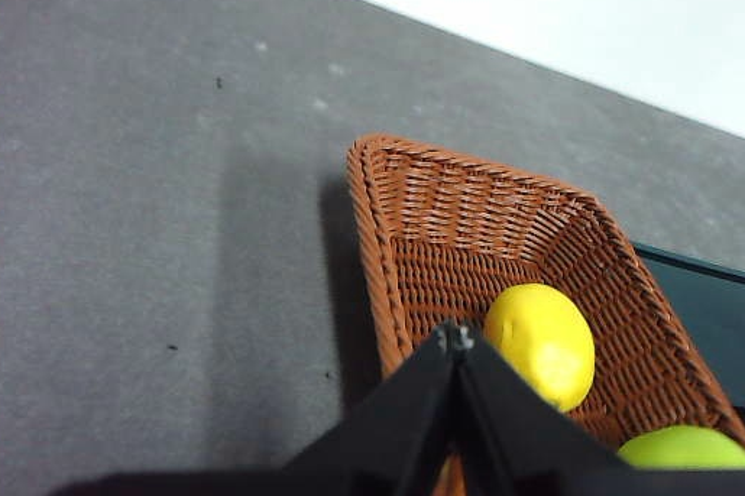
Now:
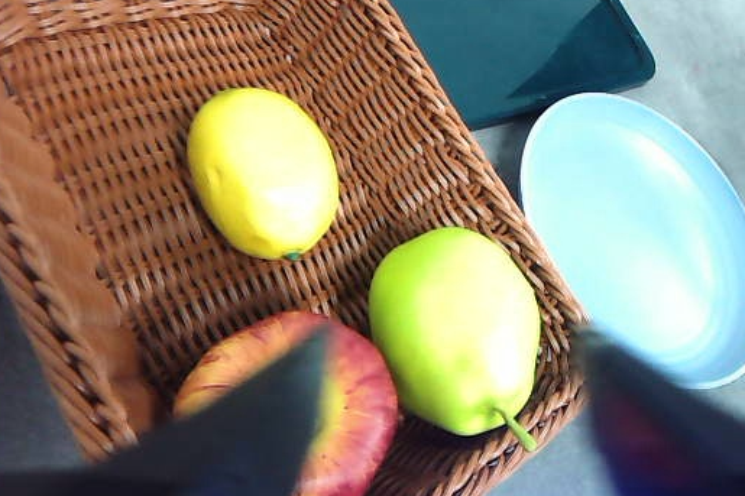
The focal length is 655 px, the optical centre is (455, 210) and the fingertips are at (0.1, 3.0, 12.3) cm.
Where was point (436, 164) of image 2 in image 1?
[676, 392]
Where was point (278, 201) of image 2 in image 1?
[553, 354]
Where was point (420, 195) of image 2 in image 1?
[657, 420]
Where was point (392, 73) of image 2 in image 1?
[644, 316]
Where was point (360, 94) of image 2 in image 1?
[612, 331]
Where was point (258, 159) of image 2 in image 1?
[544, 323]
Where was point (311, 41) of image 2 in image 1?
[577, 291]
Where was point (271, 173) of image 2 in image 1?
[552, 334]
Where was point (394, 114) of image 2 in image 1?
[640, 348]
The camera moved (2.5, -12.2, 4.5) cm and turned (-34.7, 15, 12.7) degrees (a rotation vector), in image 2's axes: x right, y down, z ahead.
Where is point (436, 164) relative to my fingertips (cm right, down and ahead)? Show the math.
Same point in image 1: (676, 392)
Lens distortion: small
With the camera's turn undone = (676, 392) rotated by (34.7, -15, -12.7) degrees = (486, -50)
Shift in y = -50 − 164 = -214 px
Pixels from centre = -50 − 210 = -260 px
Depth = (focal length × move down − pixels from centre × move ahead) ÷ shift = (655 × (-12.2) − (-260) × 4.5) ÷ (-214) = (-7991 − (-1170)) ÷ (-214) = -6821 ÷ (-214) = 31.9 cm
Right of the camera = (x − centre x) × depth ÷ focal length = (436 − 455) × 31.9 ÷ 655 = -0.9 cm
Down from the camera = (y − centre y) × depth ÷ focal length = (164 − 210) × 31.9 ÷ 655 = -2.2 cm
Offset = (right, down, depth) − fingertips = (-0.9, -2.2, 31.9) − (0.1, 3.0, 12.3) = (-1.0, -5.2, 19.6) cm
Between the fingers? no
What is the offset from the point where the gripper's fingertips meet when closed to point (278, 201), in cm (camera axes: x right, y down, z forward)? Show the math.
Same point in image 1: (553, 354)
Lens distortion: small
With the camera's turn undone = (553, 354) rotated by (34.7, -15, -12.7) degrees = (361, -64)
Shift in y = -64 − 201 = -265 px
Pixels from centre = -64 − 210 = -274 px
Depth = (focal length × move down − pixels from centre × move ahead) ÷ shift = (655 × (-12.2) − (-274) × 4.5) ÷ (-265) = (-7991 − (-1233)) ÷ (-265) = -6758 ÷ (-265) = 25.5 cm
Right of the camera = (x − centre x) × depth ÷ focal length = (278 − 455) × 25.5 ÷ 655 = -6.9 cm
Down from the camera = (y − centre y) × depth ÷ focal length = (201 − 210) × 25.5 ÷ 655 = -0.4 cm
Offset = (right, down, depth) − fingertips = (-6.9, -0.4, 25.5) − (0.1, 3.0, 12.3) = (-7.0, -3.4, 13.2) cm
Between the fingers? no
